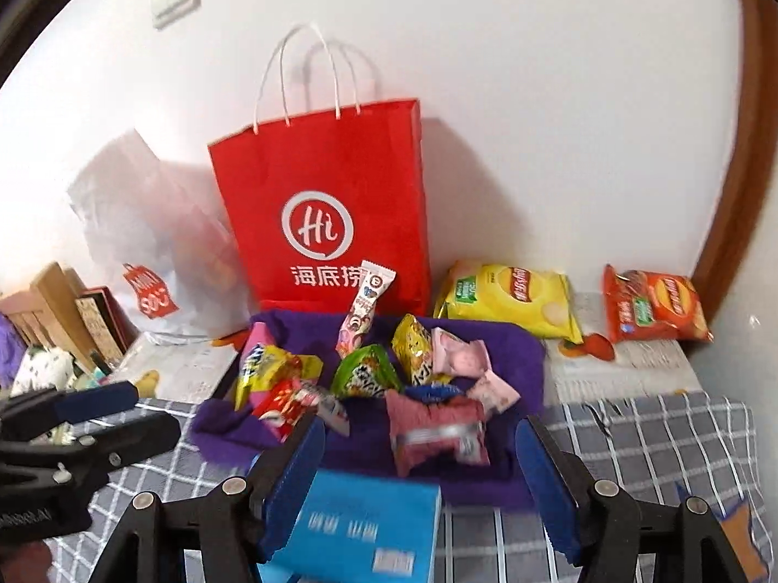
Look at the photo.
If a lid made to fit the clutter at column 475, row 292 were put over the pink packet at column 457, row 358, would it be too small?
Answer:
no
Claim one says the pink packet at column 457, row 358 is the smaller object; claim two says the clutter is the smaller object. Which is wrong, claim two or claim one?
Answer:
claim two
